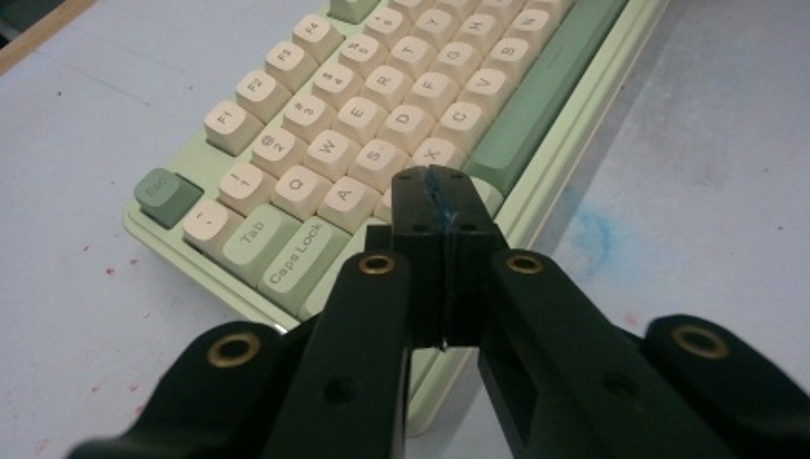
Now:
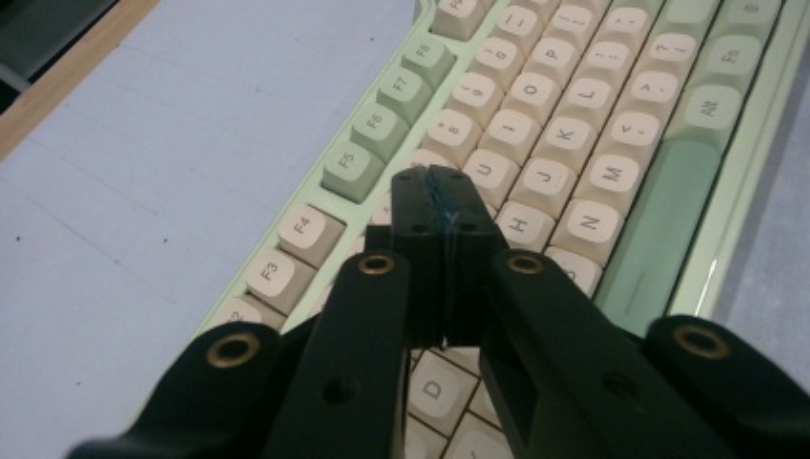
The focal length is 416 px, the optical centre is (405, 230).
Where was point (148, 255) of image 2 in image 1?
[175, 98]
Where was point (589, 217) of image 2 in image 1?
[529, 18]
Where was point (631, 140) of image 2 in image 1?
out of view
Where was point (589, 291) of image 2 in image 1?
[524, 60]
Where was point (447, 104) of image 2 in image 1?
out of view
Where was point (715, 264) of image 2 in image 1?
[618, 51]
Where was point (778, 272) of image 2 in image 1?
[671, 78]
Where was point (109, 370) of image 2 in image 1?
[139, 173]
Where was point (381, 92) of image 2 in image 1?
out of view
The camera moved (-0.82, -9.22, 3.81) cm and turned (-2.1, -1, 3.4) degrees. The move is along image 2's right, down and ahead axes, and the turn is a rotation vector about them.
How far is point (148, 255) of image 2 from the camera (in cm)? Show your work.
Match in image 1: (175, 98)
Lens distortion: small
Corrected for the turn = (175, 98) rotated by (2.1, 1, -3.4) degrees = (174, 96)
Disparity in y = 96 − 255 = -159 px
Pixels from centre = 96 − 230 = -134 px
Depth = (focal length × move down − pixels from centre × move ahead) ÷ disparity = (416 × (-9.22) − (-134) × 3.81) ÷ (-159) = (-3835.52 − (-510.54)) ÷ (-159) = -3324.98 ÷ (-159) = 20.9 cm
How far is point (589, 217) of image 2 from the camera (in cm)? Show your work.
Match in image 1: (529, 18)
Lens distortion: small
Corrected for the turn = (529, 18) rotated by (2.1, 1, -3.4) degrees = (526, -10)
Disparity in y = -10 − 217 = -227 px
Pixels from centre = -10 − 230 = -240 px
Depth = (focal length × move down − pixels from centre × move ahead) ÷ disparity = (416 × (-9.22) − (-240) × 3.81) ÷ (-227) = (-3835.52 − (-914.4)) ÷ (-227) = -2921.12 ÷ (-227) = 12.9 cm
